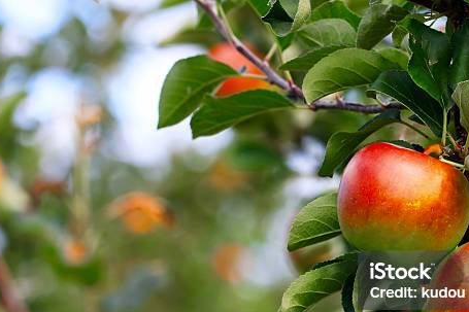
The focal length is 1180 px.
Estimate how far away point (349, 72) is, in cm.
67.4
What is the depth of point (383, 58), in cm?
67.4
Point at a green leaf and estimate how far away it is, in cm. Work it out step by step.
Position in the image: (234, 110)
Edge pixels: (191, 123), (283, 97)
Size in pixels = sqrt((283 - 191)**2 + (123 - 97)**2) = 96 px
Actual size ~ 6.1 cm
Depth = focal length * actual size / size in pixels = 1180 * 6.1 / 96 = 75.0 cm
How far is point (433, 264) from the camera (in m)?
0.66
